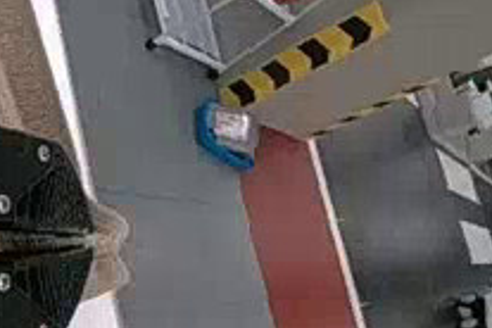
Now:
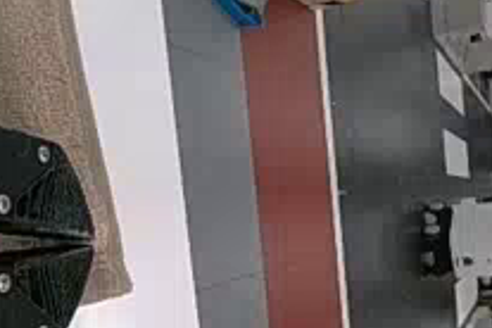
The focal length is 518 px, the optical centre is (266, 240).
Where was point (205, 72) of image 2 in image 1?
[207, 218]
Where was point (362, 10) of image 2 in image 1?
[353, 131]
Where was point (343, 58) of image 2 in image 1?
[342, 176]
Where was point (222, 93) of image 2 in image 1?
[226, 234]
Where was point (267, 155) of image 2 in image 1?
[279, 283]
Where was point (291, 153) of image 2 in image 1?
[304, 276]
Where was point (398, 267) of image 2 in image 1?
out of view
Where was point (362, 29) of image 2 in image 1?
[357, 147]
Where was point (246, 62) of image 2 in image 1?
[246, 201]
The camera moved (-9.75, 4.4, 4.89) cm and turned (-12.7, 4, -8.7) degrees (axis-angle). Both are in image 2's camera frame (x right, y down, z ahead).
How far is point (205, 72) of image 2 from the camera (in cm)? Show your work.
Match in image 1: (207, 218)
Lens distortion: small
Without the rotation = (207, 218) rotated by (12.7, -4, 8.7) degrees = (180, 87)
Disparity in x = 180 − 205 = -25 px
Pixels from centre = 180 − 266 = -86 px
Depth = (focal length × move right − pixels from centre × move ahead) / disparity = (518 × (-9.75) − (-86) × 4.89) / (-25) = (-5050.5 − (-420.54)) / (-25) = -4629.96 / (-25) = 185.2 cm
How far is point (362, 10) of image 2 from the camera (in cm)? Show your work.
Match in image 1: (353, 131)
Lens distortion: small
Without the rotation = (353, 131) rotated by (12.7, -4, 8.7) degrees = (347, 18)
Disparity in x = 347 − 362 = -15 px
Pixels from centre = 347 − 266 = 81 px
Depth = (focal length × move right − pixels from centre × move ahead) / disparity = (518 × (-9.75) − 81 × 4.89) / (-15) = (-5050.5 − 396.09) / (-15) = -5446.59 / (-15) = 363.1 cm
